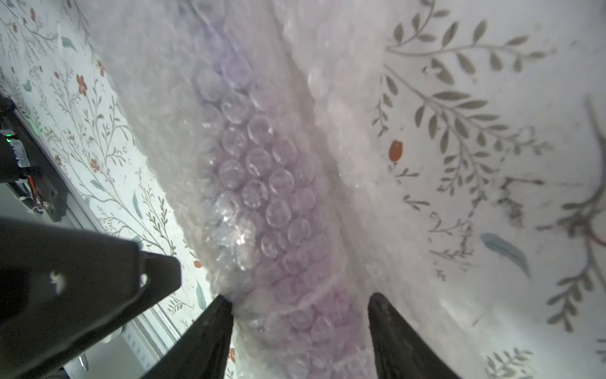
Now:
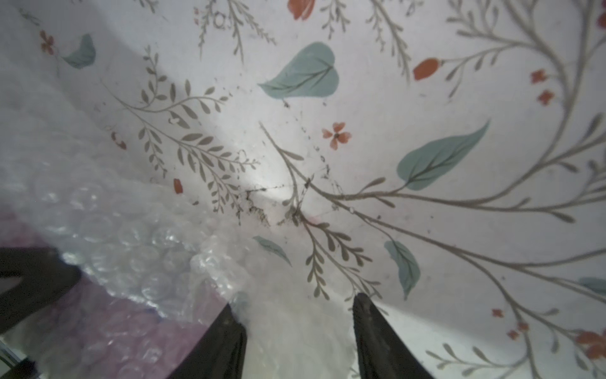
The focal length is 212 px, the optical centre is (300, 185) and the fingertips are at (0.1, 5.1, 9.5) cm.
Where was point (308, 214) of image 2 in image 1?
[602, 229]
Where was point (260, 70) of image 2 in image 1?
out of view
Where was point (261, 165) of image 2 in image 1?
[554, 152]
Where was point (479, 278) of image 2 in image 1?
out of view
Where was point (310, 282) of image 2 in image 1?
[550, 305]
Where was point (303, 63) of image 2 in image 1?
out of view
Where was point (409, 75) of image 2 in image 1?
out of view
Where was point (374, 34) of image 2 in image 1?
out of view
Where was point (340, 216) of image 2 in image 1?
out of view
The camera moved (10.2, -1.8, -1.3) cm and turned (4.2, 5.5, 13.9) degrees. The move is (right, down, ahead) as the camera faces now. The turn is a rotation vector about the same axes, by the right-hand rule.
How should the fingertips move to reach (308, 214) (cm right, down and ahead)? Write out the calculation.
Same point in image 1: (602, 229)
Lens distortion: small
Without the rotation = (602, 229) rotated by (-4.2, -5.5, -13.9) degrees = (552, 175)
Parallax in x = 552 - 308 = 244 px
Pixels from centre = 552 - 300 = 252 px
Depth = (focal length * move right - pixels from centre * move ahead) / parallax = (212 * 10.2 - 252 * (-1.3)) / 244 = (2162.4 - (-327.6)) / 244 = 2490 / 244 = 10.2 cm
Right of the camera = (x - centre x) * depth / focal length = (308 - 300) * 10.2 / 212 = 0.4 cm
Down from the camera = (y - centre y) * depth / focal length = (214 - 185) * 10.2 / 212 = 1.4 cm
From the fingertips = (right, down, depth) - fingertips = (0.4, 1.4, 10.2) - (0.1, 5.1, 9.5) = (0.3, -3.7, 0.7) cm
Is that point where the fingertips would close? no
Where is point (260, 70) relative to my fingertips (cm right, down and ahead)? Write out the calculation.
Same point in image 1: out of view, so can't triangulate
Depth by eye: about 9.2 cm
Right of the camera: about -1.8 cm
Down from the camera: about -4.7 cm
From the fingertips = (right, down, depth) - fingertips = (-1.8, -4.7, 9.2) - (0.1, 5.1, 9.5) = (-1.9, -9.8, -0.3) cm
Is that point where the fingertips would close? no
